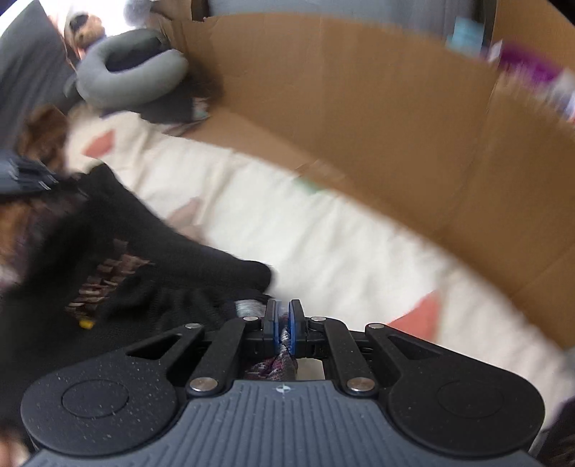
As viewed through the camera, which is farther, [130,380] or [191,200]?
[191,200]

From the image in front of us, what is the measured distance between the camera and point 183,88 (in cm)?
46.4

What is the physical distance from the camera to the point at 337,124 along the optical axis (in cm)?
30.7

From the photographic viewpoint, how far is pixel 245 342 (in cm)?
8.9

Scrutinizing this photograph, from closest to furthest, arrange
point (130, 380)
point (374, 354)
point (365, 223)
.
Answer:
point (130, 380) → point (374, 354) → point (365, 223)

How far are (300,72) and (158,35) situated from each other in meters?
0.447

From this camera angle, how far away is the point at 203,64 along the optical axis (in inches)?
18.36

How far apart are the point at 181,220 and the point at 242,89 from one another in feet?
0.990

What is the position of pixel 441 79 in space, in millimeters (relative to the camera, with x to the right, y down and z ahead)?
(133, -140, 166)

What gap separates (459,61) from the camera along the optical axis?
0.467ft

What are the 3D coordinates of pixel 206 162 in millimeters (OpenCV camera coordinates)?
(-108, -113, 347)

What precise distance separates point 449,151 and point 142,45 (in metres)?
0.644

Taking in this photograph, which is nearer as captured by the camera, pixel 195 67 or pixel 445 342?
pixel 445 342

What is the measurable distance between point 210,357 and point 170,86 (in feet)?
1.811

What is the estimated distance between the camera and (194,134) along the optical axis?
0.438m

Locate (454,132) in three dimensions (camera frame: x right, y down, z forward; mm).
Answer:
(148, -98, 184)

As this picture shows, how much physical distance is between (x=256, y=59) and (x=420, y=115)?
0.287 metres

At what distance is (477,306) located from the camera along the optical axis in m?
0.205

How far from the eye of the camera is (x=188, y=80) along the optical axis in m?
0.477

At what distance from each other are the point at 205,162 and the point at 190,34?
1.142 ft

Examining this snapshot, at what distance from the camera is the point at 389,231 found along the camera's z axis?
269 millimetres

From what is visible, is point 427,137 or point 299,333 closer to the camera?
point 299,333

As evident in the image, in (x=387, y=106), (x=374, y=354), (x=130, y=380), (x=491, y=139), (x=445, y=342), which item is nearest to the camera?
(x=130, y=380)
